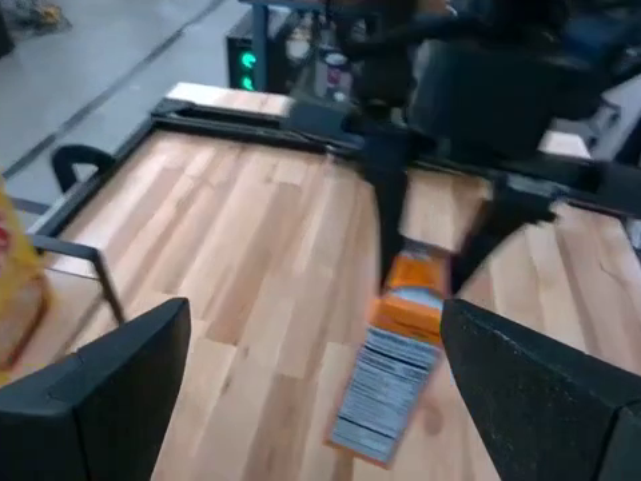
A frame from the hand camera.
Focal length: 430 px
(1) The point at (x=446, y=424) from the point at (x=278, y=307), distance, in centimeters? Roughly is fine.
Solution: Around 20 cm
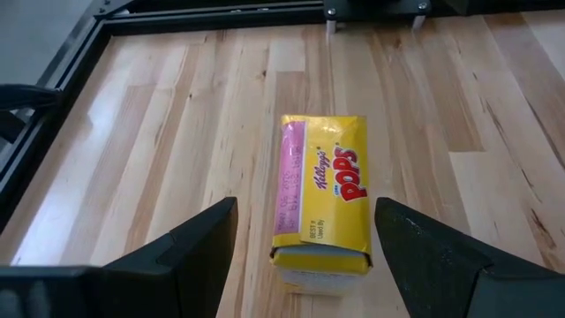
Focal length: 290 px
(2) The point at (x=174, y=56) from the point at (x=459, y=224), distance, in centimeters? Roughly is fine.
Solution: Around 37 cm
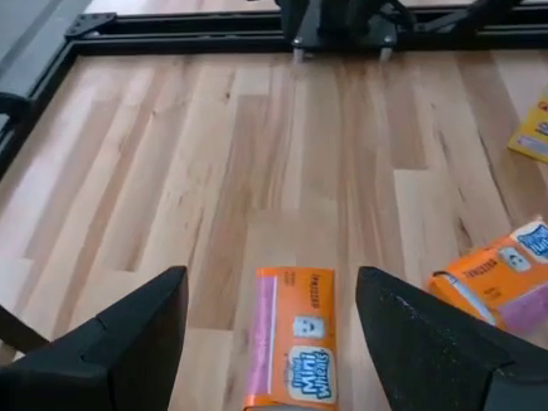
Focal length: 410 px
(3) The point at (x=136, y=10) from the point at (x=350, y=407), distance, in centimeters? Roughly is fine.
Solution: Around 62 cm
